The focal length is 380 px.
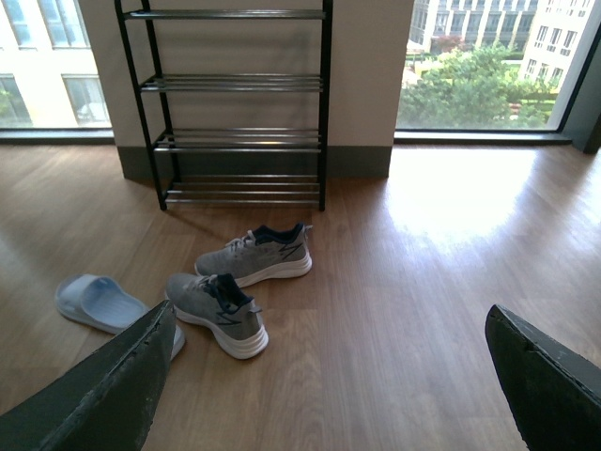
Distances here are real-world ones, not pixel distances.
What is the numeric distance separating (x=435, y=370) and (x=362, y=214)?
547mm

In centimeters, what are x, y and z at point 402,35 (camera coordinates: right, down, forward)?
(29.6, -56.8, 108.2)

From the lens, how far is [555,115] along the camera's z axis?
1624mm

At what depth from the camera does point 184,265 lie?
0.907 meters

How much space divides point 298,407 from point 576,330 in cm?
58.3

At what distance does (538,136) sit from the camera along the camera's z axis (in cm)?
161.7

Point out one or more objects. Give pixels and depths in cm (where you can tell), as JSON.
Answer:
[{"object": "shoe rack", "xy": [240, 140]}, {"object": "grey sneakers", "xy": [256, 258], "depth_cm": 79.1}]

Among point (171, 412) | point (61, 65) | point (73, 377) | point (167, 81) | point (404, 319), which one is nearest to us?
point (73, 377)

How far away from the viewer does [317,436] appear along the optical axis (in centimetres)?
57.4

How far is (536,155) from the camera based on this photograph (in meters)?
1.554

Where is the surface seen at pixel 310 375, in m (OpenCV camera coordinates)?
(0.017, 0.257, 0.660)

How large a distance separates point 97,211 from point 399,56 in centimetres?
102.1

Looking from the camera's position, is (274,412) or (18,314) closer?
(274,412)

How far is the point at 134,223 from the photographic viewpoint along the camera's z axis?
107.1cm

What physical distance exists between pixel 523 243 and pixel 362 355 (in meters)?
0.608

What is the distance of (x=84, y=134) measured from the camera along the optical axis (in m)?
1.582

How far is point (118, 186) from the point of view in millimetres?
1268

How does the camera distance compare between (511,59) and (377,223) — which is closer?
(377,223)
